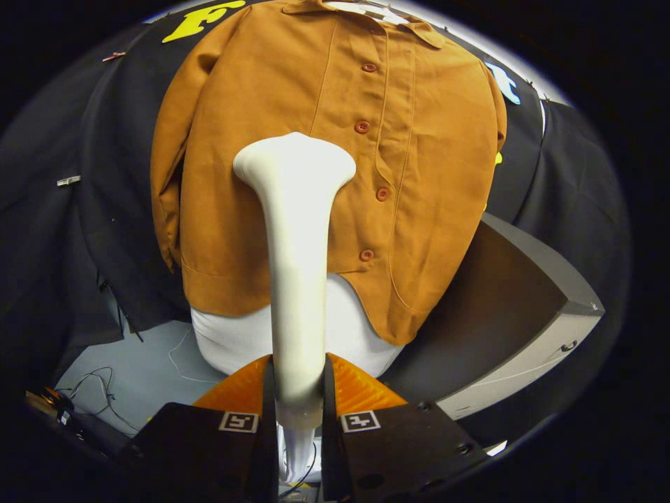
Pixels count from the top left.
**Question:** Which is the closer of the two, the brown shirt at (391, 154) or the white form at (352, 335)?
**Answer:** Closer: the brown shirt

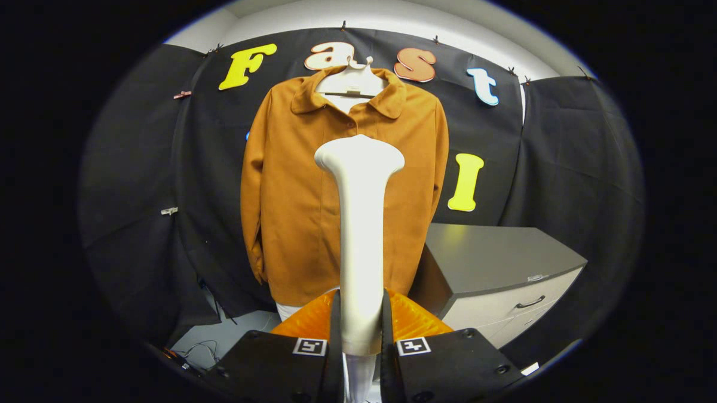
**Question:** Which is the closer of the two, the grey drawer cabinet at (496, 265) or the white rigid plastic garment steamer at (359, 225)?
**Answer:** Closer: the white rigid plastic garment steamer

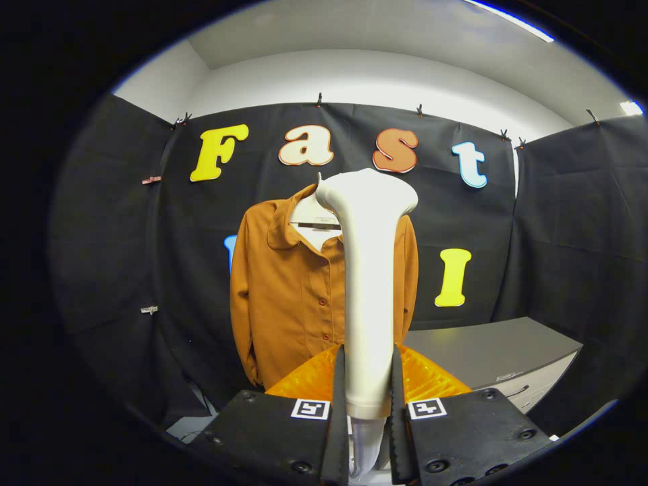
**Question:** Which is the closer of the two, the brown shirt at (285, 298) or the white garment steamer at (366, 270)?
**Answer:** Closer: the white garment steamer

